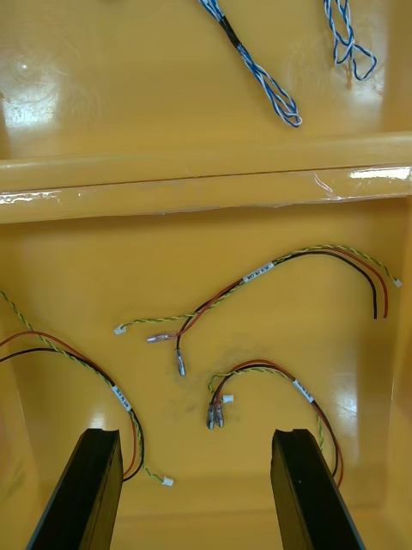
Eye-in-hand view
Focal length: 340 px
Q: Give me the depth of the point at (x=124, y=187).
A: I'd say 6.6 in.
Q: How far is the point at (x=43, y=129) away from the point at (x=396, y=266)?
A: Close to 10.3 in.
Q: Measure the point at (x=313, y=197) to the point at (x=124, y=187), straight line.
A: They're about 3.7 in apart.
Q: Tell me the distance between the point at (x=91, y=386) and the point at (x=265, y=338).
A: Around 5.6 in.
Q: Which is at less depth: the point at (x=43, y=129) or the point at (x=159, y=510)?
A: The point at (x=43, y=129), it seems.
